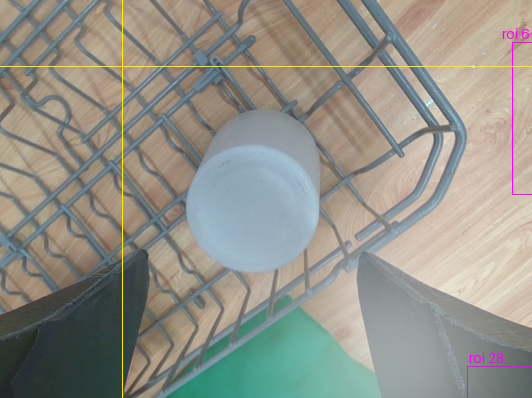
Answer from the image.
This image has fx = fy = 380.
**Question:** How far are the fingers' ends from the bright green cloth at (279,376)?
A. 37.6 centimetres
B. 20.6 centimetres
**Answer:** B.

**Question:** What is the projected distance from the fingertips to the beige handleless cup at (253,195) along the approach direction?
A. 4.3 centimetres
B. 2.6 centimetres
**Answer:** A.

